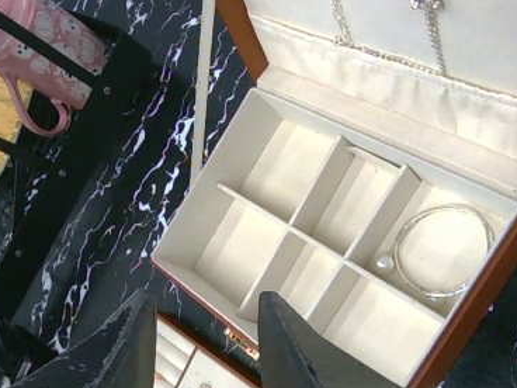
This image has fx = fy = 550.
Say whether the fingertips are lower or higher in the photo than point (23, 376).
In the photo, the fingertips appear higher than point (23, 376).
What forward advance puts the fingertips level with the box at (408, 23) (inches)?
Around 7.6 in to go.
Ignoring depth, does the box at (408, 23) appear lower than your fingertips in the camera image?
No.
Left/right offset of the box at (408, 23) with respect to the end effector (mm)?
108 mm right, more or less.
